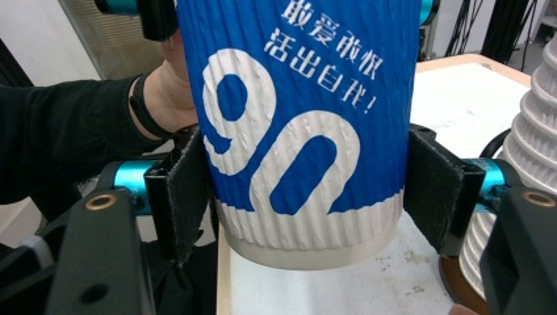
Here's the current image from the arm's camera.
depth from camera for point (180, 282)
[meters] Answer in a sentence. The depth of point (180, 282) is 0.347 m.
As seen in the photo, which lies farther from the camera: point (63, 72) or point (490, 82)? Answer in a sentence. Of the two, point (63, 72) and point (490, 82), the farther is point (63, 72).
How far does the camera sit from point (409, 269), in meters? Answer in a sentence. Along the camera's viewing axis, point (409, 269) is 0.256 m out.
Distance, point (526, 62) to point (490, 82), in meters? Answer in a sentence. The distance from point (526, 62) to point (490, 82) is 2.080 m.
